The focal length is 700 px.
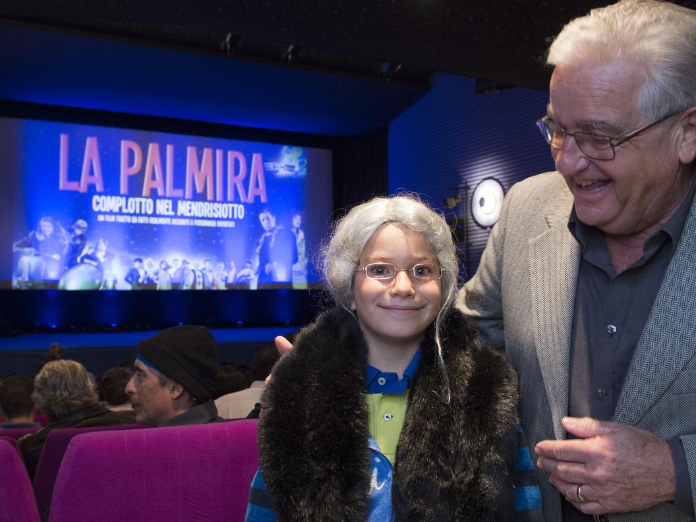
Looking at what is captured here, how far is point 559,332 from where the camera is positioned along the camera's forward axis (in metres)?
1.28

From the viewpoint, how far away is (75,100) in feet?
41.1

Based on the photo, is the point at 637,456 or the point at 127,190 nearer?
the point at 637,456

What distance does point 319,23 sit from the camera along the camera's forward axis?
352 centimetres

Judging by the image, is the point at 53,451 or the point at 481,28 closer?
the point at 53,451

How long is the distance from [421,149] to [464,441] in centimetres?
1123

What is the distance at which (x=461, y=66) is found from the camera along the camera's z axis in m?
4.06

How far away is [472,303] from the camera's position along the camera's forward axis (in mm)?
1552

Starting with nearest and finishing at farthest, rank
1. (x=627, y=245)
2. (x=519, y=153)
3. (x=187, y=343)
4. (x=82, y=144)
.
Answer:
(x=627, y=245), (x=187, y=343), (x=519, y=153), (x=82, y=144)

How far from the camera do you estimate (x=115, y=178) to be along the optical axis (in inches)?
516

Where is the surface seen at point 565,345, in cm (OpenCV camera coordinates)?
(40, 15, 127)

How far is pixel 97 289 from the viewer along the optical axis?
515 inches

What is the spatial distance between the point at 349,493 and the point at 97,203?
1262 cm

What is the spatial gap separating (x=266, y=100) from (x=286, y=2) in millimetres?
9680

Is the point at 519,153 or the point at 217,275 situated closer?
the point at 519,153

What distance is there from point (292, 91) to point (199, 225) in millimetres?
3236

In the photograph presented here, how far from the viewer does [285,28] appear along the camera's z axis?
3625 mm

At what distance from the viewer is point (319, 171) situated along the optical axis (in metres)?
15.1

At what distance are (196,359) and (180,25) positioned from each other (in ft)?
6.45

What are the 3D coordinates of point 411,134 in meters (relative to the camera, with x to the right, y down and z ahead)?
(1.15, -2.30, 12.61)

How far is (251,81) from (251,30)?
8.41m

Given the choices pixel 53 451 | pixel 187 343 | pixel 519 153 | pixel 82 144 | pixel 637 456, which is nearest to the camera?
pixel 637 456

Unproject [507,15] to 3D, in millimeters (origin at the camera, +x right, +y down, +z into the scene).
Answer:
(725, -1114, 3141)
